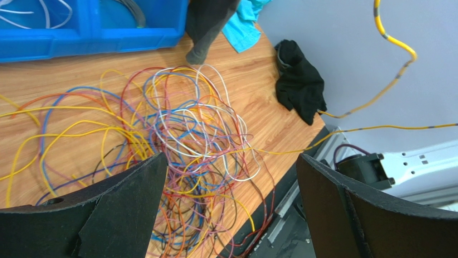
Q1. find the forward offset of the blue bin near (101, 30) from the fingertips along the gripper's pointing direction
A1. 0.198 meters

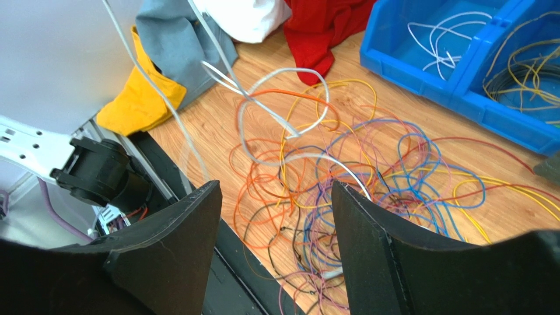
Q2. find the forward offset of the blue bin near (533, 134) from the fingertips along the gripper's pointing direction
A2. 0.136 meters

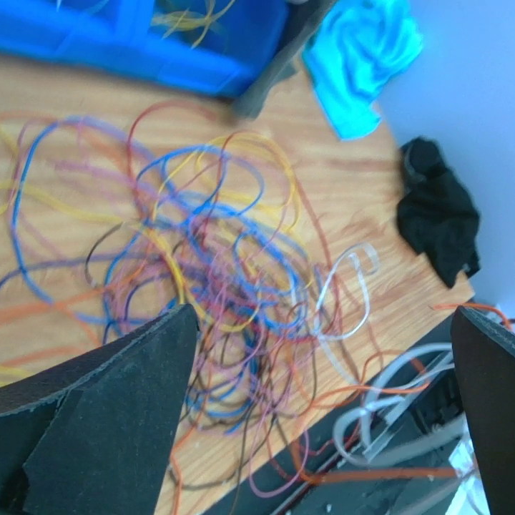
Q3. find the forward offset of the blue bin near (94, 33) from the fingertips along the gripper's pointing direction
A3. 0.250 meters

